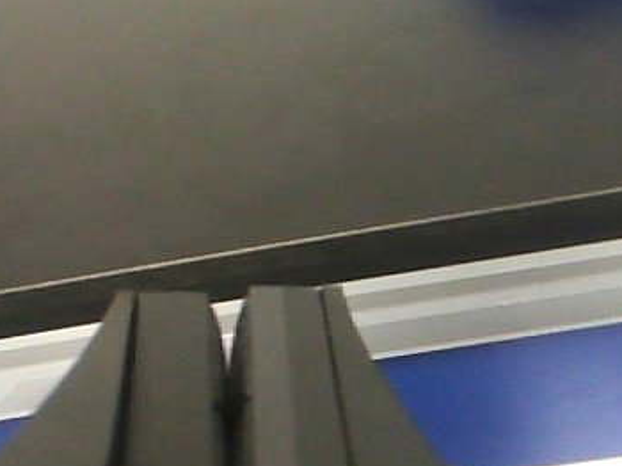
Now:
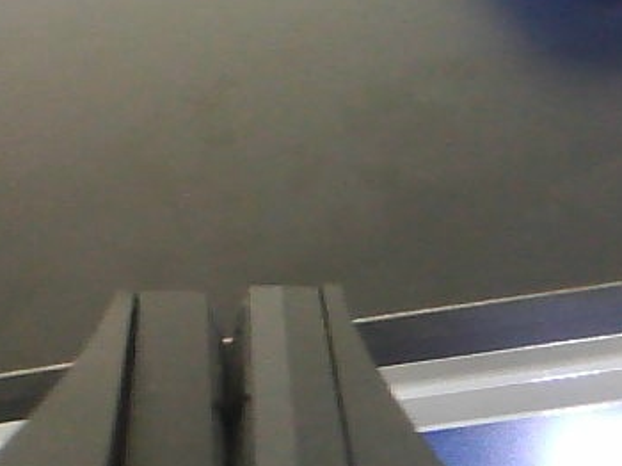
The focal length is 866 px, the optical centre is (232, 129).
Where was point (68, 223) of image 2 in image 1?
[56, 164]
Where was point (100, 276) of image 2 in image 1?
[86, 208]
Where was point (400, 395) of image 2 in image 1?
[362, 321]
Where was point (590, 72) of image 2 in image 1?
[534, 24]
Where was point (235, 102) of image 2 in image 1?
[210, 58]
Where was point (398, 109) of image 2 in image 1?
[360, 60]
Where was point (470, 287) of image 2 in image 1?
[417, 206]
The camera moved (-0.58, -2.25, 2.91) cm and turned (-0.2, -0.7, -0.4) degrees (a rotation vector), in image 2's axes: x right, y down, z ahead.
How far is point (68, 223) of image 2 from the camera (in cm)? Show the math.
Match in image 1: (56, 164)
Lens distortion: small
Without the rotation = (56, 164) rotated by (0.2, 0.7, 0.4) degrees = (67, 160)
Disparity in y = 160 − 223 = -63 px
Pixels from centre = 160 − 129 = 31 px
Depth = (focal length × move down − pixels from centre × move ahead) / disparity = (866 × (-2.25) − 31 × 2.91) / (-63) = (-1948.5 − 90.21) / (-63) = -2038.71 / (-63) = 32.4 cm
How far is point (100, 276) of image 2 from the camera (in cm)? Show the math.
Match in image 1: (86, 208)
Lens distortion: small
Without the rotation = (86, 208) rotated by (0.2, 0.7, 0.4) degrees = (96, 204)
Disparity in y = 204 − 276 = -72 px
Pixels from centre = 204 − 129 = 75 px
Depth = (focal length × move down − pixels from centre × move ahead) / disparity = (866 × (-2.25) − 75 × 2.91) / (-72) = (-1948.5 − 218.25) / (-72) = -2166.75 / (-72) = 30.1 cm
